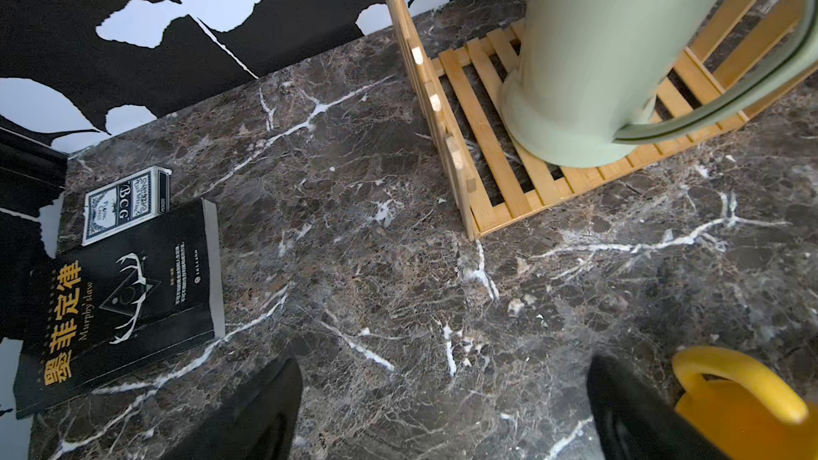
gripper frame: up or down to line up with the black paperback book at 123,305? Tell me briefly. Move the gripper down.
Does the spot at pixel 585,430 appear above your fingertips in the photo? No.
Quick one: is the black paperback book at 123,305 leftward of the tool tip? Yes
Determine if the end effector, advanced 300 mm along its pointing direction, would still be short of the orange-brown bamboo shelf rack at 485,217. No
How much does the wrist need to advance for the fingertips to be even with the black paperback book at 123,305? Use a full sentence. Depth-wise, along the approach, the black paperback book at 123,305 lies in front of the fingers by 18.0 cm.
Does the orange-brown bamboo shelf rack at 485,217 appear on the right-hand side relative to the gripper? Yes
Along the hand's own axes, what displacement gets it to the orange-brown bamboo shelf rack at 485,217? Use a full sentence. You'd move 4.2 cm to the right, 6.9 cm down and 19.7 cm forward.
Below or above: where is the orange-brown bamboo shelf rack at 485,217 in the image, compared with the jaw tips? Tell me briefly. The orange-brown bamboo shelf rack at 485,217 appears above the jaw tips in the image.
